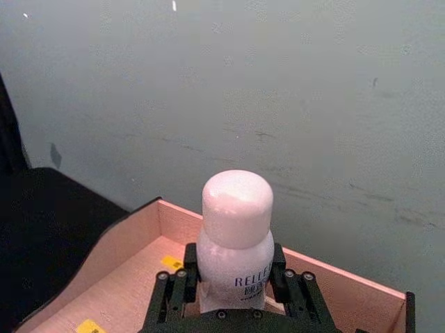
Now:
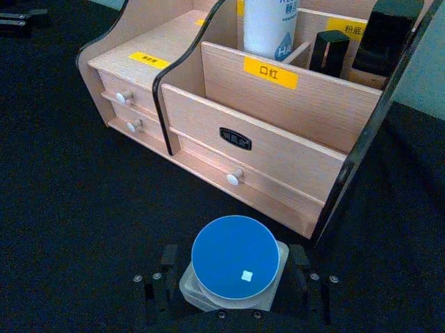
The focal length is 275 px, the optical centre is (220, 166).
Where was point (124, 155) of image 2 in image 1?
out of view
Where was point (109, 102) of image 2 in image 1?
out of view
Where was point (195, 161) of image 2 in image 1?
out of view
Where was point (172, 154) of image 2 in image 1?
out of view
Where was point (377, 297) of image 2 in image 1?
out of view
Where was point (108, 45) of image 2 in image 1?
[54, 308]
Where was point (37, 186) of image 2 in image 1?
out of view
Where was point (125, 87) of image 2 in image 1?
out of view
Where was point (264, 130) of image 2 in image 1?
out of view
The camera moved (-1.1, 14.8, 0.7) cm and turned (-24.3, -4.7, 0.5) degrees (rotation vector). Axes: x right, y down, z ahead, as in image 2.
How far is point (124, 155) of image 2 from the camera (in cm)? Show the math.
Same point in image 1: out of view, so can't triangulate
Depth by eye ≈ 30.7 cm
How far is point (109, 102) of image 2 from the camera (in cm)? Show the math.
Same point in image 1: out of view, so can't triangulate
Depth by eye ≈ 32.4 cm
